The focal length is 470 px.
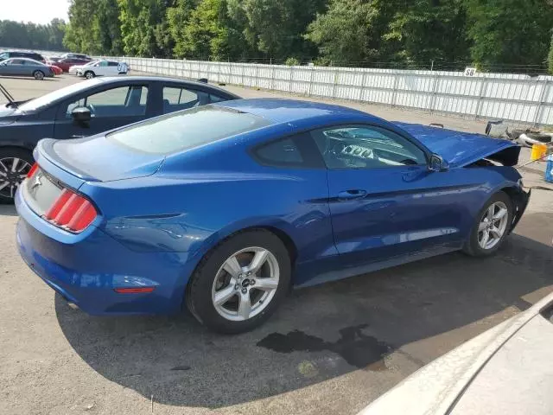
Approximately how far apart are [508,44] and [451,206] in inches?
1084

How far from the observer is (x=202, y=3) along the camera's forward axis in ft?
182

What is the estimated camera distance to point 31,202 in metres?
3.03

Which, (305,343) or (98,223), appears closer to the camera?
(98,223)

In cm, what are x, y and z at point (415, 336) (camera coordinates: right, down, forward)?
(96, 89, 325)

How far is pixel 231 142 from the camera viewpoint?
10.1 feet

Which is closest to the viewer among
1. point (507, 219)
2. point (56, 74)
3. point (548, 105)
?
point (507, 219)

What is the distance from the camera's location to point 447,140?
15.9 feet

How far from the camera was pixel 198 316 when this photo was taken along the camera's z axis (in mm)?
2924

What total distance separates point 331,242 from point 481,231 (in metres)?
2.10

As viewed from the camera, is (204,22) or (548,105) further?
(204,22)

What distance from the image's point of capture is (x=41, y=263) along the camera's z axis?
277 cm

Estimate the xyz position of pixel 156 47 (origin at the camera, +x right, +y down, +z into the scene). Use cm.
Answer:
(-1808, -2409, 7094)

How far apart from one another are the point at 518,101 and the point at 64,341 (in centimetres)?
1748

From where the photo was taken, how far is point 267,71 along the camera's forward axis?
106 feet

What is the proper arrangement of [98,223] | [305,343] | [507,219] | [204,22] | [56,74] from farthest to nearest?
[204,22] > [56,74] > [507,219] > [305,343] > [98,223]

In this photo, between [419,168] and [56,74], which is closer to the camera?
[419,168]

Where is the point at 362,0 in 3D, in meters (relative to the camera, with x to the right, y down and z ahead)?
(6.66, -16.03, 36.38)

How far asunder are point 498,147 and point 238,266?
3.08 metres

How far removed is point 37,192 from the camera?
120 inches

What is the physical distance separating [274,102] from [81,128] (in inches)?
113

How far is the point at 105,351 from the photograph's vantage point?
287 centimetres

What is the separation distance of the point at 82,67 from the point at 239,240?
1560 inches
